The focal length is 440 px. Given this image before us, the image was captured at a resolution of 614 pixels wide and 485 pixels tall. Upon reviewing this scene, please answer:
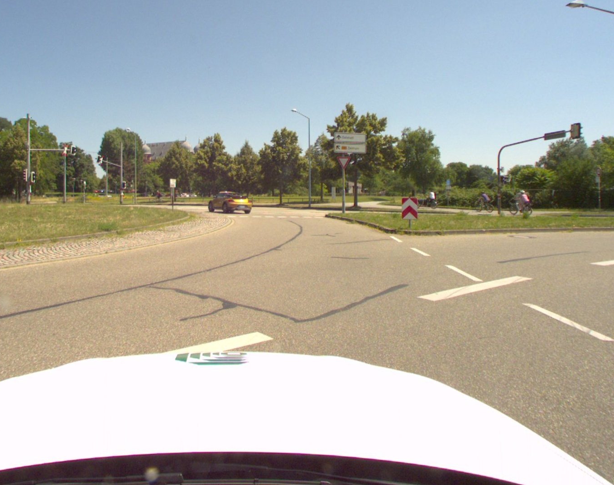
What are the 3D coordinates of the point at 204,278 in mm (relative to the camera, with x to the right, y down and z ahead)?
(-1686, 622, 7312)

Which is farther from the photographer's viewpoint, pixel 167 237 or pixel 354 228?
pixel 354 228

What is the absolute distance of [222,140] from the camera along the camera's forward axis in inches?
2201

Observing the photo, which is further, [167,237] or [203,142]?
[203,142]

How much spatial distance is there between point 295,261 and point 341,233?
259 inches

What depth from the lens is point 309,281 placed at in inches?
291

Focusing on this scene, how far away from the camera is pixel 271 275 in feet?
25.4

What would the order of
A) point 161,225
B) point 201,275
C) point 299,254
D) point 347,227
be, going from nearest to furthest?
1. point 201,275
2. point 299,254
3. point 161,225
4. point 347,227

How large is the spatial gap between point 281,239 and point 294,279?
20.1ft

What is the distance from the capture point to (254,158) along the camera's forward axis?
61.9m

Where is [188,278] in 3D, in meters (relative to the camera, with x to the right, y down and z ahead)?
(-1.96, 0.63, 7.30)

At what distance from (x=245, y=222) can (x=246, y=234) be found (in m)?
5.68

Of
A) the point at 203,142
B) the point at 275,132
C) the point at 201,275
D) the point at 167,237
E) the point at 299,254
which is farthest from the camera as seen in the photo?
the point at 203,142

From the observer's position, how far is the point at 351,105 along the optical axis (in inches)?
1778

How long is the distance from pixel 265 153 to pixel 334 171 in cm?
847

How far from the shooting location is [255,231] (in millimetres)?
15450

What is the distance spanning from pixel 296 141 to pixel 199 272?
45.5 metres

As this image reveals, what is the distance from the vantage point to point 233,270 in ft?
26.6

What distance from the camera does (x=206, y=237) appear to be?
13196mm

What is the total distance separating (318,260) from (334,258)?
664 millimetres

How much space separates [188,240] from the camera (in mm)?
12241

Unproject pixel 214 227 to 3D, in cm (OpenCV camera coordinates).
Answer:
(-336, -49, 1616)

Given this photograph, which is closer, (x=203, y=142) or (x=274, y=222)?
(x=274, y=222)
